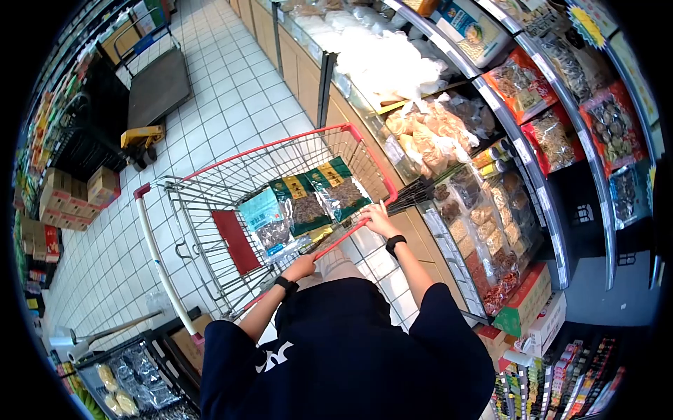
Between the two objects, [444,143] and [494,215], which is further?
[494,215]

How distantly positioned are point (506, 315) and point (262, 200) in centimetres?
133.5

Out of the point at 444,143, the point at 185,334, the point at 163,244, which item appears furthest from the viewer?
the point at 163,244

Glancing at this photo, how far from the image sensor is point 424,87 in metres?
0.80

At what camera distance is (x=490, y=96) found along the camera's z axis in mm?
573

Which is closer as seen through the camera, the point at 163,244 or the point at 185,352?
the point at 185,352

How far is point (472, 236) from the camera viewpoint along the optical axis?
0.80m

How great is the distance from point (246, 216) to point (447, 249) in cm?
88.0

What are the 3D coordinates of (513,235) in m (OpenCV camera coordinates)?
(0.848, 0.143, 0.810)

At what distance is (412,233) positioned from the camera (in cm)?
100.6

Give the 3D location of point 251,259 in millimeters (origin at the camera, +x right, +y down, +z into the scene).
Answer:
(-362, 213, 798)

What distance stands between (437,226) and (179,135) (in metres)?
2.10

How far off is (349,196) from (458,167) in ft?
1.67

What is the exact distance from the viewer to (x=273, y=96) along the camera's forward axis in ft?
5.43

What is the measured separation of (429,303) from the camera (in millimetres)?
367

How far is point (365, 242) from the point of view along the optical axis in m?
1.55

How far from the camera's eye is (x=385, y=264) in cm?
151.0

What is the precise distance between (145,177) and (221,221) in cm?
156.1

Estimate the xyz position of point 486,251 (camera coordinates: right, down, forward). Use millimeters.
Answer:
(663, 204, 809)

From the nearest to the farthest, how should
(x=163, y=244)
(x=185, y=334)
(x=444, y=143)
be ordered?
1. (x=444, y=143)
2. (x=185, y=334)
3. (x=163, y=244)

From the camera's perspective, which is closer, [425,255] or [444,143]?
[444,143]

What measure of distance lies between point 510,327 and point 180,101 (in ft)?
10.31

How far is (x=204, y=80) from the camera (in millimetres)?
1628
